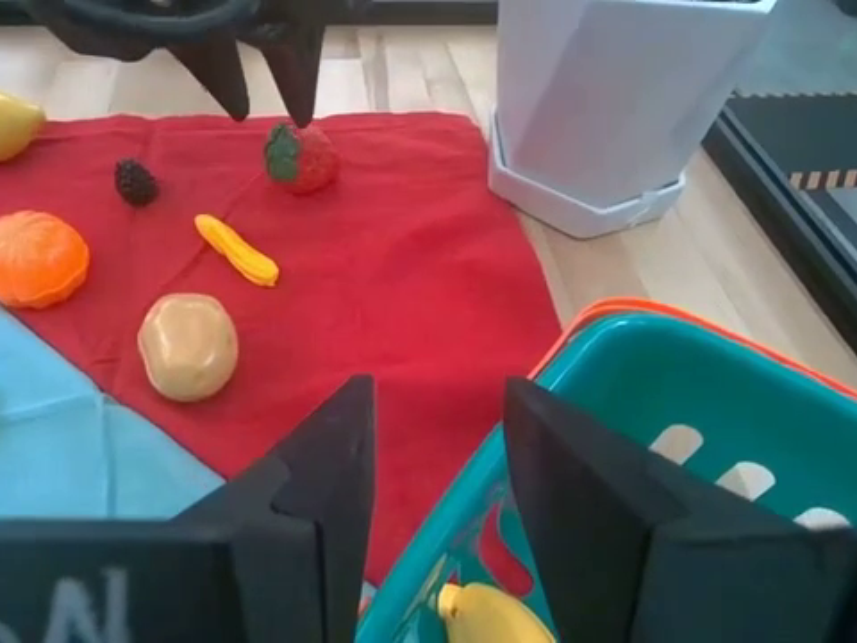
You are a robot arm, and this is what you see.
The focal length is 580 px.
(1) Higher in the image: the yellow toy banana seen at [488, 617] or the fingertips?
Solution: the fingertips
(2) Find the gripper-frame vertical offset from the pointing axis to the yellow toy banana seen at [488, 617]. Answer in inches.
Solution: down 4.3 inches
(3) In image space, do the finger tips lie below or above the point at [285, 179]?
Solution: below
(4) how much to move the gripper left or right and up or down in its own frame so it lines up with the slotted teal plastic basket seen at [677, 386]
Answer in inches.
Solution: right 3.9 inches; down 1.6 inches
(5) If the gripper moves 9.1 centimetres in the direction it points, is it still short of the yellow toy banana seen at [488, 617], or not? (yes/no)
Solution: no
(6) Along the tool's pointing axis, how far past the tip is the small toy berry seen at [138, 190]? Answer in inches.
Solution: 9.9 inches
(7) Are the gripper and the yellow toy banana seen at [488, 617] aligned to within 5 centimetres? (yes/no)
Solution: no
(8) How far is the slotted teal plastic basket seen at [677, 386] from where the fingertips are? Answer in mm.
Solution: 143 millimetres
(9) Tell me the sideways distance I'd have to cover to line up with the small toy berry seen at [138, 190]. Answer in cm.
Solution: left 15.3 centimetres
